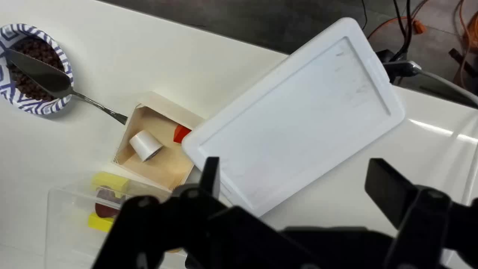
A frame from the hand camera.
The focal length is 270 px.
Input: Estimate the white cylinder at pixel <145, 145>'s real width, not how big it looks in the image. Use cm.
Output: Roughly 4.0 centimetres
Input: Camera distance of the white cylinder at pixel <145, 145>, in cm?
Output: Roughly 47.7 centimetres
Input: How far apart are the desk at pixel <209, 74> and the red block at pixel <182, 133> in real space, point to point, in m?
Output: Roughly 0.113 metres
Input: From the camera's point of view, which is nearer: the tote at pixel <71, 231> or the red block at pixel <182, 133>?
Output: The red block
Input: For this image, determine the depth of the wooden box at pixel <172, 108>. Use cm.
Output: Roughly 47.9 centimetres
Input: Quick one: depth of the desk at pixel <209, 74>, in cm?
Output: Roughly 47.6 centimetres
